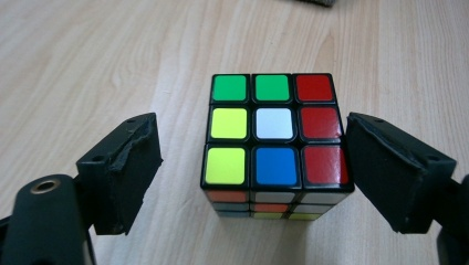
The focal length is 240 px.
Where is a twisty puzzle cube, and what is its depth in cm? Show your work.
Position in the image: (275, 176)
Edge pixels: (206, 146), (344, 146)
Apparent size = 344 - 206 = 138 px
Actual size ≈ 4.9 cm
Depth = focal length * actual size / apparent size = 240 * 4.9 / 138 = 8.5 cm
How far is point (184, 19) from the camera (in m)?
0.225
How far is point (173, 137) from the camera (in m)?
0.163
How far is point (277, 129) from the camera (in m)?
0.089
